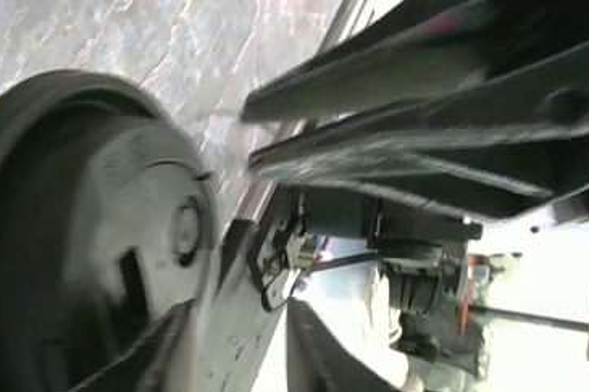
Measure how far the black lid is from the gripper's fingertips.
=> About 5.1 cm.
